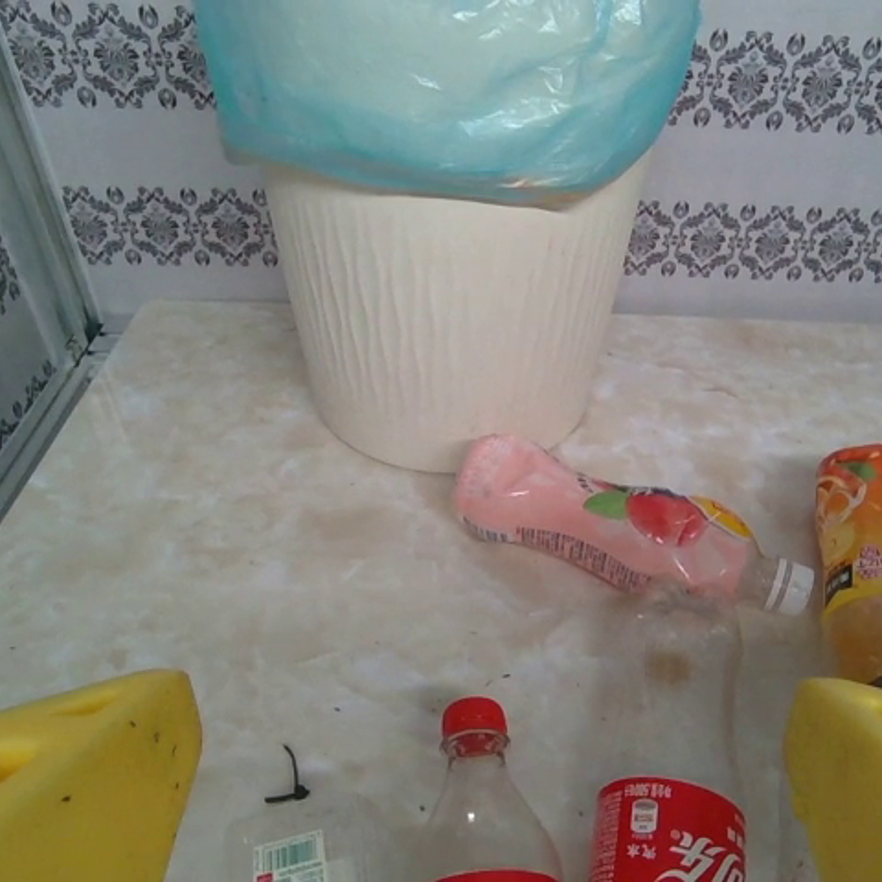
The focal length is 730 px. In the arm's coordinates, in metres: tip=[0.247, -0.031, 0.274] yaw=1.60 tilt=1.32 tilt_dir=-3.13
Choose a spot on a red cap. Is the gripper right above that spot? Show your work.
Red cap: pixel (474, 717)
Going straight down, the gripper lands: below the image
Gap right in the image ≈ 0.007 m
Gap up in the image ≈ 0.121 m
Image right, in the arm's axes = (cos(yaw), sin(yaw)) = (cos(1.60), sin(1.60)) = (-0.029, 1.000)
Image up, in the arm's axes = (-sin(yaw), cos(yaw)) = (-1.000, -0.029)
Move = gap right × image right + gap up × image up = 0.007 × (-0.029, 1.000) + 0.121 × (-1.000, -0.029) = (-0.121, 0.003) m
Target = tip + move = (0.247, -0.031) + (-0.121, 0.003) = (0.126, -0.028) m
Length of the move = √((-0.121)² + 0.003²) = 0.121 m
Lined up (within 0.02 m)? 0.121 ≥ 0.02, so no
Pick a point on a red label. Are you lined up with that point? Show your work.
Red label: pixel (669, 829)
Going straight down, the gripper lands: below the image
Gap right in the image ≈ 0.083 m
Gap up in the image ≈ 0.067 m
Image right, in the arm's axes = (cos(yaw), sin(yaw)) = (cos(1.60), sin(1.60)) = (-0.029, 1.000)
Image up, in the arm's axes = (-sin(yaw), cos(yaw)) = (-1.000, -0.029)
Move = gap right × image right + gap up × image up = 0.083 × (-0.029, 1.000) + 0.067 × (-1.000, -0.029) = (-0.069, 0.081) m
Target = tip + move = (0.247, -0.031) + (-0.069, 0.081) = (0.178, 0.050) m
Length of the move = √((-0.069)² + 0.081²) = 0.106 m
Lined up (within 0.02 m)? 0.106 ≥ 0.02, so no
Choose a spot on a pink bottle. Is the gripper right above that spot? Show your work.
Pink bottle: pixel (592, 524)
Going straight down, the gripper lands: below the image
Gap right in the image ≈ 0.069 m
Gap up in the image ≈ 0.231 m
Image right, in the arm's axes = (cos(yaw), sin(yaw)) = (cos(1.60), sin(1.60)) = (-0.029, 1.000)
Image up, in the arm's axes = (-sin(yaw), cos(yaw)) = (-1.000, -0.029)
Move = gap right × image right + gap up × image up = 0.069 × (-0.029, 1.000) + 0.231 × (-1.000, -0.029) = (-0.233, 0.062) m
Target = tip + move = (0.247, -0.031) + (-0.233, 0.062) = (0.014, 0.031) m
Length of the move = √((-0.233)² + 0.062²) = 0.241 m
Lined up (within 0.02 m)? 0.241 ≥ 0.02, so no
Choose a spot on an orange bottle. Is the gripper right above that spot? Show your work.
Orange bottle: pixel (871, 554)
Going straight down, the gripper lands: below the image
Gap right in the image ≈ 0.222 m
Gap up in the image ≈ 0.216 m
Image right, in the arm's axes = (cos(yaw), sin(yaw)) = (cos(1.60), sin(1.60)) = (-0.029, 1.000)
Image up, in the arm's axes = (-sin(yaw), cos(yaw)) = (-1.000, -0.029)
Move = gap right × image right + gap up × image up = 0.222 × (-0.029, 1.000) + 0.216 × (-1.000, -0.029) = (-0.222, 0.216) m
Target = tip + move = (0.247, -0.031) + (-0.222, 0.216) = (0.025, 0.185) m
Length of the move = √((-0.222)² + 0.216²) = 0.310 m
Lined up (within 0.02 m)? 0.310 ≥ 0.02, so no
